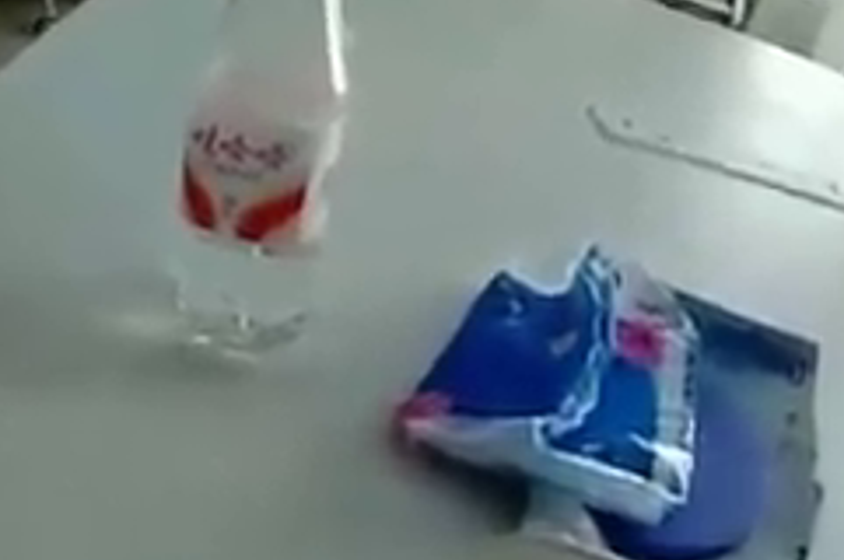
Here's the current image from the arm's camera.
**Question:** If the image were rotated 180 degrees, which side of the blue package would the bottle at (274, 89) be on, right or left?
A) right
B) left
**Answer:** A

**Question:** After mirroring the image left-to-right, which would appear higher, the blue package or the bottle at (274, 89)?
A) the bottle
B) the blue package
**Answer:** A

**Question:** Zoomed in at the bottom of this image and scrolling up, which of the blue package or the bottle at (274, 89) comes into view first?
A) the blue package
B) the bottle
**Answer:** A

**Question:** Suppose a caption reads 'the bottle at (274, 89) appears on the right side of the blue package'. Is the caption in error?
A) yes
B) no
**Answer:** A

